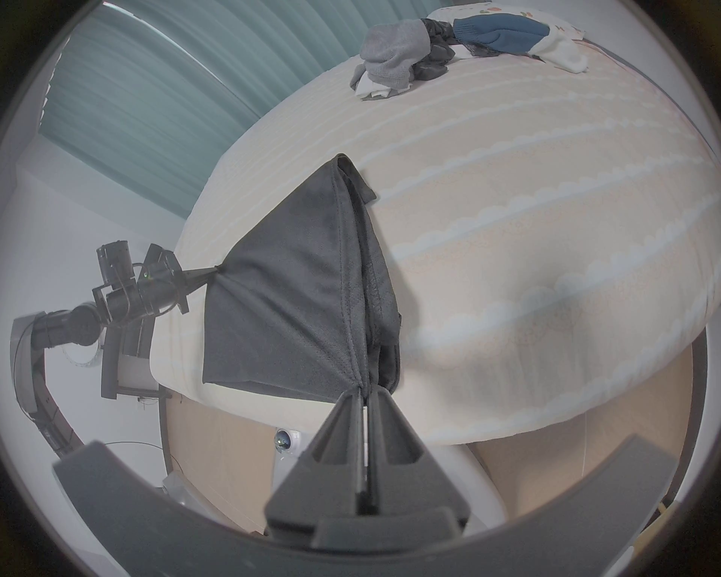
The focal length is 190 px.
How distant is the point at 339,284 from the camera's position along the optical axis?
0.552 ft

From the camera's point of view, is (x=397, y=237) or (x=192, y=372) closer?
(x=397, y=237)

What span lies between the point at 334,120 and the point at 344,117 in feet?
0.102

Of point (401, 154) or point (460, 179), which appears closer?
point (460, 179)

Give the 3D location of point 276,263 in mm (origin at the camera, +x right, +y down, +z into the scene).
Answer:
(-97, -30, 215)

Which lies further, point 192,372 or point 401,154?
point 192,372

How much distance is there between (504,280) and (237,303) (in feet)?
0.953

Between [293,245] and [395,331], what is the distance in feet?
0.481

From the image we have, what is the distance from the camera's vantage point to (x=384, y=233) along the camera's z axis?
181mm

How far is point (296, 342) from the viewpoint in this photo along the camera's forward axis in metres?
0.170

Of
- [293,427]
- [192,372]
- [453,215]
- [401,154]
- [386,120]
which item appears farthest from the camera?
[192,372]

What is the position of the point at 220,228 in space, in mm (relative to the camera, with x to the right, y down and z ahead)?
(-351, -153, 415)

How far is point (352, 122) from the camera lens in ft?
0.941

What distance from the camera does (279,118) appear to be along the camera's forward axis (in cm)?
60.2

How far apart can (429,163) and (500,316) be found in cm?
16.8

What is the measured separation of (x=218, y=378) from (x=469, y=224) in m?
0.335

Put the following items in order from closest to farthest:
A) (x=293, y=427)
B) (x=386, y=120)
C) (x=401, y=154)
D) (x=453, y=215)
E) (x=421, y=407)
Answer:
(x=421, y=407) < (x=453, y=215) < (x=293, y=427) < (x=401, y=154) < (x=386, y=120)

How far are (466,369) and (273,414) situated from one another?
202mm

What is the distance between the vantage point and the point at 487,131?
0.517 feet

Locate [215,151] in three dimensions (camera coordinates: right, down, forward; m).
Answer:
(-1.275, -1.212, 1.236)

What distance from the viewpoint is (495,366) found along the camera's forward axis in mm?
107

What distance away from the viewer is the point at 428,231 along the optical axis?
0.524 ft

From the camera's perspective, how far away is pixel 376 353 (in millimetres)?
132
